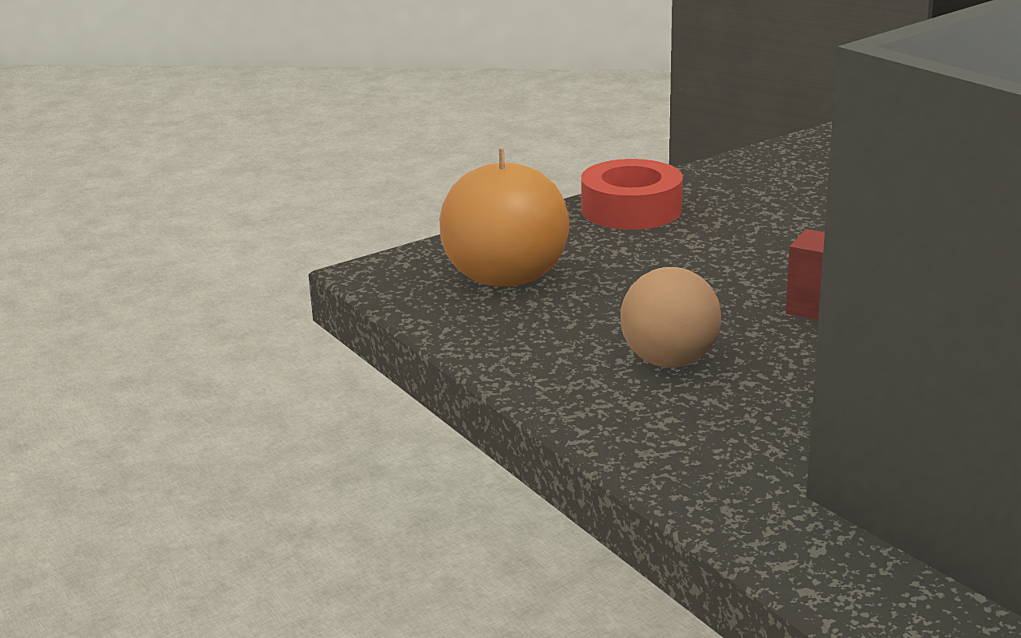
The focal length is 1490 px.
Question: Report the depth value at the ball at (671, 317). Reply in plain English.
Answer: The ball at (671, 317) has a depth from the camera of 2.0ft.

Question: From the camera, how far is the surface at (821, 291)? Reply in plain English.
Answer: The camera sees the surface at (821, 291) at a depth of 1.7ft.

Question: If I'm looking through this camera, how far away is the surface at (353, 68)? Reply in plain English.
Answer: From the viewpoint of this photo, the surface at (353, 68) is 13.0ft away.

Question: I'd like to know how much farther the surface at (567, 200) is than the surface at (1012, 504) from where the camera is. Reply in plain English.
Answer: The distance from the camera to the surface at (567, 200) exceeds that to the surface at (1012, 504) by 1.1ft.

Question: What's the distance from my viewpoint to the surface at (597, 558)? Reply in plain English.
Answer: The range from the camera to the surface at (597, 558) is 6.4ft.

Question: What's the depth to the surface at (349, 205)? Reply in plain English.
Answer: From where the picture was taken, the surface at (349, 205) is about 10.2ft away.

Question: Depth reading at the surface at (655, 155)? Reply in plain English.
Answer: By my estimate, the surface at (655, 155) is 10.9ft from the camera.

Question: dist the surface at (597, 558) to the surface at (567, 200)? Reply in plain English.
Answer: The vector from the surface at (597, 558) to the surface at (567, 200) has a length of 4.0ft.

